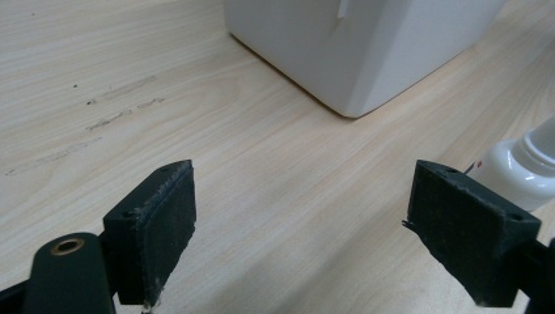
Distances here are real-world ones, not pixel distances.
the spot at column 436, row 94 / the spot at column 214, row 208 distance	20.2 centimetres.
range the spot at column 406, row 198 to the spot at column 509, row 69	21.3 centimetres.
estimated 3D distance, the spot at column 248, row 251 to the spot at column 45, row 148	13.6 centimetres.
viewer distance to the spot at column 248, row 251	13.9 centimetres.
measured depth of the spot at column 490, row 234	6.8 centimetres.
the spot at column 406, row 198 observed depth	16.7 centimetres.
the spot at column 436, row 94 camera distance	23.4 centimetres.
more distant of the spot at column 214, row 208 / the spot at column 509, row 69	The spot at column 509, row 69.
